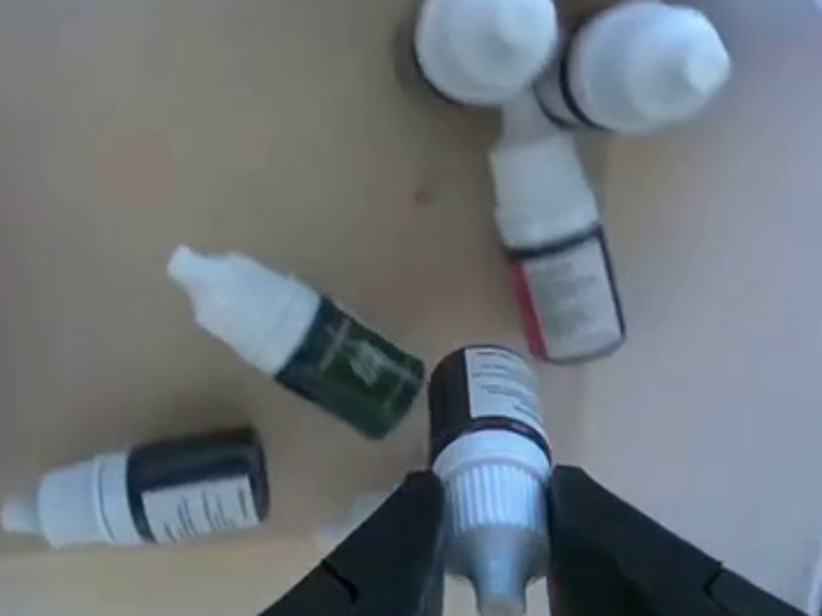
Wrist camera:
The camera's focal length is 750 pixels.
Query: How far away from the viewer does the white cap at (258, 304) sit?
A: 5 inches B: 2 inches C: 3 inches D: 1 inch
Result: A
